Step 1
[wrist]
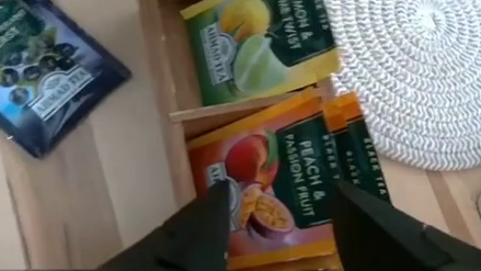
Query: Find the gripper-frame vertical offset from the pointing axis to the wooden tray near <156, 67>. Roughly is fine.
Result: Should be 1 inch up.
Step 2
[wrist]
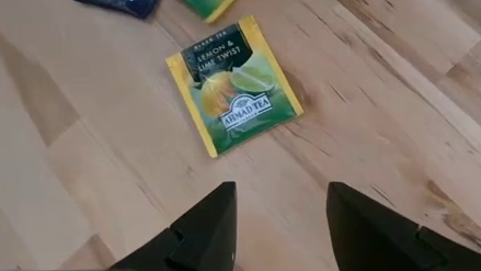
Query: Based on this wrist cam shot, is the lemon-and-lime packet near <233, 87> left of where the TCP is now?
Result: yes
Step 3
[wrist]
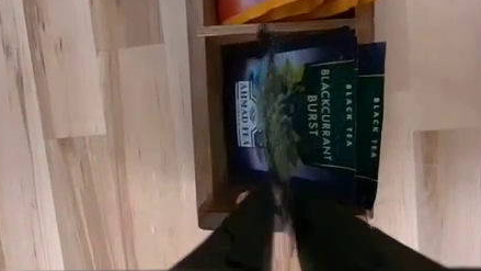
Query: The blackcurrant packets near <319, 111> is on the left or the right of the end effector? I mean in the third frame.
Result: Right, judging by the image.
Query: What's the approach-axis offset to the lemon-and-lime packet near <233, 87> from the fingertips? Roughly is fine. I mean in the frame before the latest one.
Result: About 5 inches, forward only.
